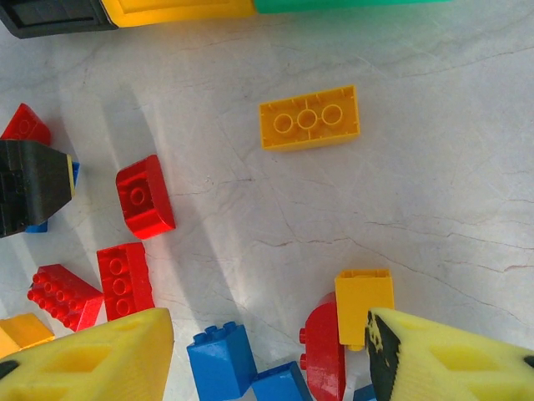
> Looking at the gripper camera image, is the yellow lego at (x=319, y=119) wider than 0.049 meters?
No.
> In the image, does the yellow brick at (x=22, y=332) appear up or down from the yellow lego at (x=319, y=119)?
Down.
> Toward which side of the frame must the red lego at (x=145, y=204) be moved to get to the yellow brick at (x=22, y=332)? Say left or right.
Left.
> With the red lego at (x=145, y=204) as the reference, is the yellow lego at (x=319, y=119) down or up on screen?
Up.
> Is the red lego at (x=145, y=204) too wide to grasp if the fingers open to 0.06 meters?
No.
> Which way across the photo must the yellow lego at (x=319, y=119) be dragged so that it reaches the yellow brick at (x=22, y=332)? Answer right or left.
Left.
